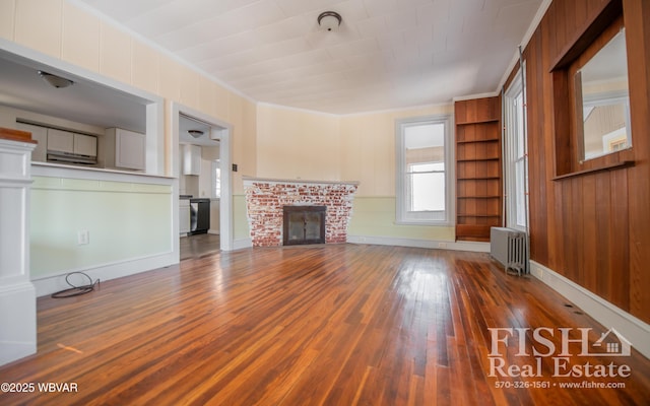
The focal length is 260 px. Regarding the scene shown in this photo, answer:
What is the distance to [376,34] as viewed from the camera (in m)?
2.92

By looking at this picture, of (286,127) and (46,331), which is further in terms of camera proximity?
(286,127)

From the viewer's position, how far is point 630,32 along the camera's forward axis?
1440 mm

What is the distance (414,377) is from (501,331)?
82cm

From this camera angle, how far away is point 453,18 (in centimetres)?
265

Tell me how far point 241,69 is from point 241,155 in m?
1.41

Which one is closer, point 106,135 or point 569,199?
point 569,199

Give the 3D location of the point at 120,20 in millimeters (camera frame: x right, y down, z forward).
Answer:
(-2171, -1934, 2713)

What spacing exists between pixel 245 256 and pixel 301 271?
1.27 meters

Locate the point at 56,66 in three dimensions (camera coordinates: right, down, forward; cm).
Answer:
(-239, -122, 228)

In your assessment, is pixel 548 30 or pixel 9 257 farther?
pixel 548 30

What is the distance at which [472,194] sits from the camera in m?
4.44

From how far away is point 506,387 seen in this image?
110cm

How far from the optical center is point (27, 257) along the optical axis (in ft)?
4.39

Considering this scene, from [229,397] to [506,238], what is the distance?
3.32m

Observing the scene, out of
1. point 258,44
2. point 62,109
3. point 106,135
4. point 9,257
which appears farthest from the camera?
point 106,135

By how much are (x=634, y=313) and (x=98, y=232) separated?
4.18 meters

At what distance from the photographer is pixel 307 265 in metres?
3.32

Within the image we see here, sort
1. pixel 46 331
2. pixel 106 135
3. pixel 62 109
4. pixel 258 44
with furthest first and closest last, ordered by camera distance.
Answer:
pixel 106 135, pixel 62 109, pixel 258 44, pixel 46 331

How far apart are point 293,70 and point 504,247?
12.2 ft

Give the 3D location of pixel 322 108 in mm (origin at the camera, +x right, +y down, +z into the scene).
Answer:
(-52, -1938, 5219)

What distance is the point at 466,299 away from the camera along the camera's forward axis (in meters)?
2.13

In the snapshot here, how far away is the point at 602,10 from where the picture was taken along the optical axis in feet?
5.25
